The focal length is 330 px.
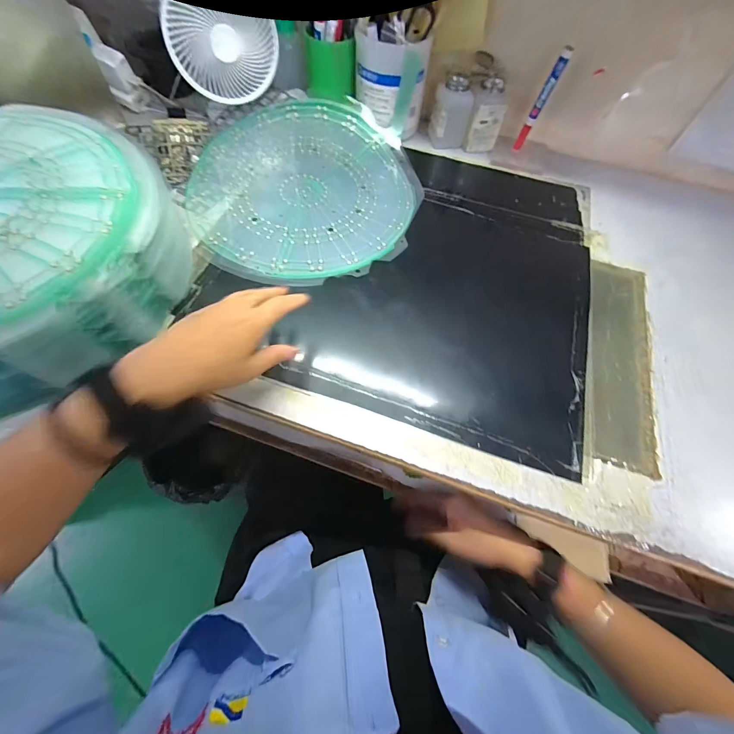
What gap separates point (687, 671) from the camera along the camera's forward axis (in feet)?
0.925

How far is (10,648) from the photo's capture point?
0.187m

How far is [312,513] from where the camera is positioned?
1.910 ft

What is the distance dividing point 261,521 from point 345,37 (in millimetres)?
779

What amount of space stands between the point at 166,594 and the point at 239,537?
2.443 ft

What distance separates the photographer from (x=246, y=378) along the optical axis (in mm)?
290

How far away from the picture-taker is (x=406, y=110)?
529 mm

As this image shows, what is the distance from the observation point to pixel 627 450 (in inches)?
14.26

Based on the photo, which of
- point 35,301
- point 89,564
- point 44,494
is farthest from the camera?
point 89,564

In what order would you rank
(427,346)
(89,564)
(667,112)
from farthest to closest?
1. (89,564)
2. (667,112)
3. (427,346)

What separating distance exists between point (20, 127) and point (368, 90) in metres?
0.451

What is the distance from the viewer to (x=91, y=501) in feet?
2.904

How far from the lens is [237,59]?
0.467m

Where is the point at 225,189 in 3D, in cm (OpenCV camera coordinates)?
(-21.6, -27.1, 50.8)

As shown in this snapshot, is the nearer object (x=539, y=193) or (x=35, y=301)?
(x=35, y=301)

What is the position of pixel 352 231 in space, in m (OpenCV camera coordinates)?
(-0.020, -0.197, 0.483)

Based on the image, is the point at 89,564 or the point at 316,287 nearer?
the point at 316,287

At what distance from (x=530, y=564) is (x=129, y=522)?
109.0 centimetres

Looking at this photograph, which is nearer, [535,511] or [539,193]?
[535,511]

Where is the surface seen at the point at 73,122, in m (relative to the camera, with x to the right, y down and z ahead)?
(-0.344, -0.287, 0.390)

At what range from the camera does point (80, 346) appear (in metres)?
0.309

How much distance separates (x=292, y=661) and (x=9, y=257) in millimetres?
390

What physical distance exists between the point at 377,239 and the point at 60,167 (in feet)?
1.183
